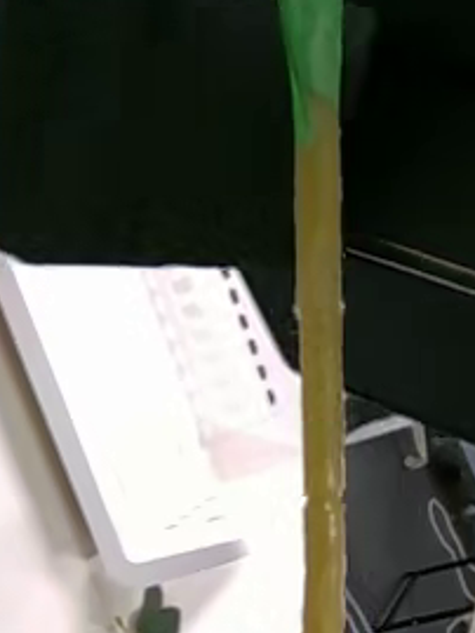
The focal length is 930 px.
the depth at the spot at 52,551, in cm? 63.9 cm.
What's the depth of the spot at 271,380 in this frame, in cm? 86.3 cm.
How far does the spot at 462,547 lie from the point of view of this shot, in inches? 163.2 in.
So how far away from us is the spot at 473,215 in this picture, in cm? 10.9 cm.
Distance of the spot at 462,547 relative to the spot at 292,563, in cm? 342.6 cm.
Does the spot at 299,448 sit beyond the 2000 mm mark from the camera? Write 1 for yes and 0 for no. 0
